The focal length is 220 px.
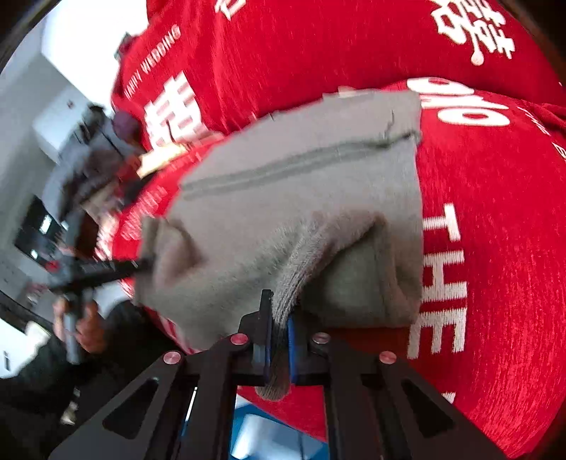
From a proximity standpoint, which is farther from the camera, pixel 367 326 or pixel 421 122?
pixel 421 122

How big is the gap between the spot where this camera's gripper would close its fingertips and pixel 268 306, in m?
0.031

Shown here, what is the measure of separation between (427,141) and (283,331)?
0.223 metres

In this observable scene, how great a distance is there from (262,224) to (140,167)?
0.787 m

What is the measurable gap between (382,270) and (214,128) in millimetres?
645

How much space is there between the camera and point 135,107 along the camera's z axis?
640mm

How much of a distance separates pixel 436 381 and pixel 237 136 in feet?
1.692

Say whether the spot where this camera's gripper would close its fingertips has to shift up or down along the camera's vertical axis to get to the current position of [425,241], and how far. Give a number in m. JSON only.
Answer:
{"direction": "up", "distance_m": 0.036}

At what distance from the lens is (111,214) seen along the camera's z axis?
72.0cm

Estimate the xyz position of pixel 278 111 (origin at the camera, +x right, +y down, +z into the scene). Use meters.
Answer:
(0.000, -0.304, 0.448)

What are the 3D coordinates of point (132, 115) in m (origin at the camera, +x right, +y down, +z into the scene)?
(-0.643, -0.554, 0.681)

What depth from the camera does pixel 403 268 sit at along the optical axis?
122mm

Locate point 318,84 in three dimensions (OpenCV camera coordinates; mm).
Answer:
(82, -315, 350)

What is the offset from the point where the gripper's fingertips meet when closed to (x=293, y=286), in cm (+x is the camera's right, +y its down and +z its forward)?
(0.6, -1.6, -3.2)

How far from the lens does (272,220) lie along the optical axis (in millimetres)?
210

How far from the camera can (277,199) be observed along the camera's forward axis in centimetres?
22.3

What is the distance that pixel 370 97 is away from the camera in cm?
26.1

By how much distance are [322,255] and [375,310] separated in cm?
4.9

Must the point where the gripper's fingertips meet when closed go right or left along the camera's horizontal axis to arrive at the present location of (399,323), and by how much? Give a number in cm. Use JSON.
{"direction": "right", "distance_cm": 7.1}

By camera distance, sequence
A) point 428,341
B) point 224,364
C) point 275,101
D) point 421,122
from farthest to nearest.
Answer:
1. point 275,101
2. point 421,122
3. point 428,341
4. point 224,364

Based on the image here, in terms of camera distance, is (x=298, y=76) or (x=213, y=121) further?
(x=213, y=121)

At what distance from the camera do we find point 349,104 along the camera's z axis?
277mm

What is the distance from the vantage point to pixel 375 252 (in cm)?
11.0

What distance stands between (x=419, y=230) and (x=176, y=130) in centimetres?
76.8

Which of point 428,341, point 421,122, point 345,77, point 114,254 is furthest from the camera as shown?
point 114,254

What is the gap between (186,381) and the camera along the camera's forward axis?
61 millimetres
